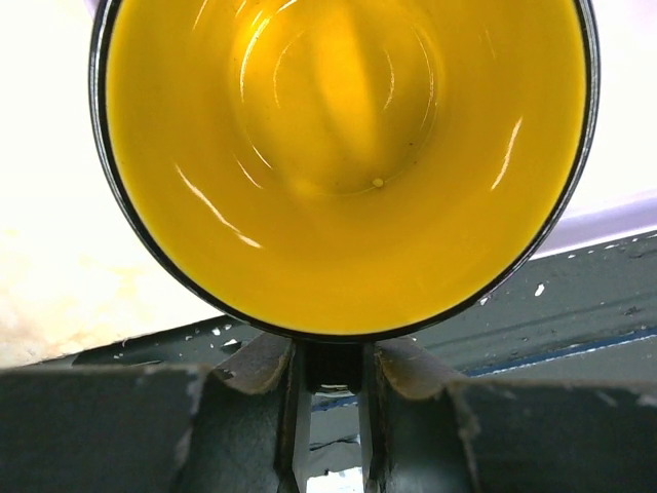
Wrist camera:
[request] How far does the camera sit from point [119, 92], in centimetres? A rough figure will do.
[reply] 8cm.
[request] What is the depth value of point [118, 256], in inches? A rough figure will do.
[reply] Depth: 7in.
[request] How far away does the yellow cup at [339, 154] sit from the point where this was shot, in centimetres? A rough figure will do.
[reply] I'd say 14cm.
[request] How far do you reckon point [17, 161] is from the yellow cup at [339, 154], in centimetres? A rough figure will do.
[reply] I get 14cm.
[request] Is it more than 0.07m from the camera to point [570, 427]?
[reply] No.
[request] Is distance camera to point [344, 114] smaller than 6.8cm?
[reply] No.
